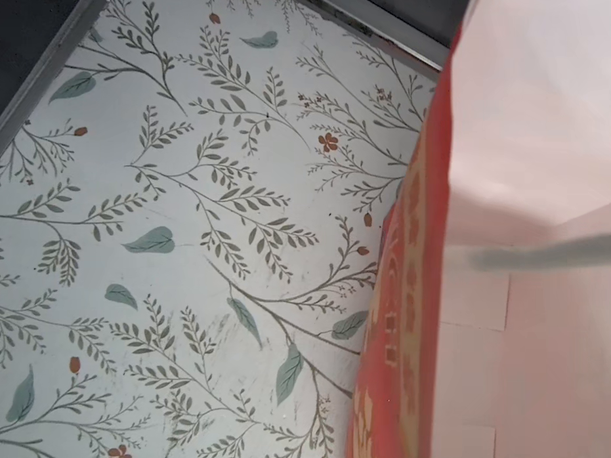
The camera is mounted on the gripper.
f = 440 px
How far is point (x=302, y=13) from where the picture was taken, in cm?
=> 37.6 centimetres
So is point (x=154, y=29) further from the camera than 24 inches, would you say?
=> no
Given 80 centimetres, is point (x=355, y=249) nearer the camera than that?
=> yes
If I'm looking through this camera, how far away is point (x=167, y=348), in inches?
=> 13.2 inches
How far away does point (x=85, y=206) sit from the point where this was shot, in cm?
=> 35.4 centimetres
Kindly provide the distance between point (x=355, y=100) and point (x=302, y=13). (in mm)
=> 79 millimetres
